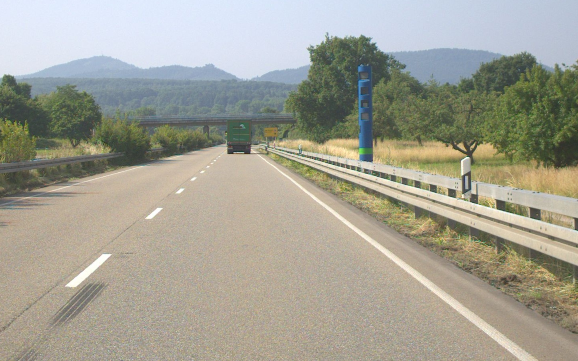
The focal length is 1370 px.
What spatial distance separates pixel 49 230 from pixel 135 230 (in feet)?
4.57

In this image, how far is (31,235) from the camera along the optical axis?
20.9 meters

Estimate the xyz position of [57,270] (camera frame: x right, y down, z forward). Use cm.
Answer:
(-267, 103, 1575)

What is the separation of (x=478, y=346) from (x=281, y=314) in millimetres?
2219

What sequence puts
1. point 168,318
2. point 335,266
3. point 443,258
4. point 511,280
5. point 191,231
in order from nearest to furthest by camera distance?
point 168,318
point 511,280
point 335,266
point 443,258
point 191,231

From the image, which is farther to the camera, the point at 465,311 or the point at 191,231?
the point at 191,231

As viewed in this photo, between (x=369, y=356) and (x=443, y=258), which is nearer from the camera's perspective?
(x=369, y=356)

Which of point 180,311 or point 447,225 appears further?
point 447,225

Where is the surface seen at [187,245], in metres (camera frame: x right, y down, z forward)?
(-1.44, 0.92, 19.42)

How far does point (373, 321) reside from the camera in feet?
38.1

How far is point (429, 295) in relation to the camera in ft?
44.6

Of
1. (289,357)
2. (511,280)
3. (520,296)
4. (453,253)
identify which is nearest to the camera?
(289,357)

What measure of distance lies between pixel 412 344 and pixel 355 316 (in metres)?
1.58

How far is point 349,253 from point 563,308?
5649 mm

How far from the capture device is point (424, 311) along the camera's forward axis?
1234 cm

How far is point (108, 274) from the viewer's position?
49.5ft

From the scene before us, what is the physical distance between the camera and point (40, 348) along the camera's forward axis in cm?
994

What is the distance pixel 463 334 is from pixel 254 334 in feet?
5.40

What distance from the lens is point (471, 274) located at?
1574 cm

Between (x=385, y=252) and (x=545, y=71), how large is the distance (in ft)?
177

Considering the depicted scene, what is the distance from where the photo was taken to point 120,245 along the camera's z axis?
63.6 feet

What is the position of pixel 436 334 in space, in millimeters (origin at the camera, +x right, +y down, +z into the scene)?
(1161, 1201, 10856)

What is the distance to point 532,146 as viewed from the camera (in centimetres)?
6921
